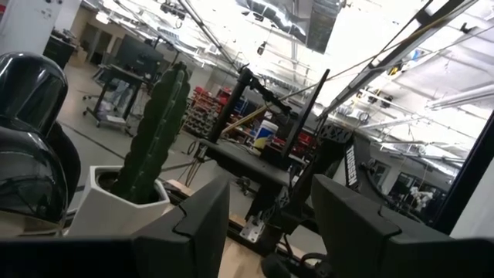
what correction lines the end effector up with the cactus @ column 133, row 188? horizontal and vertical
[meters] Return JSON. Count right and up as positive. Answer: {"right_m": -0.200, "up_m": -0.154}
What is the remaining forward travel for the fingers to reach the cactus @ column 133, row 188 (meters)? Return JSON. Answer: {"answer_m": 0.259}
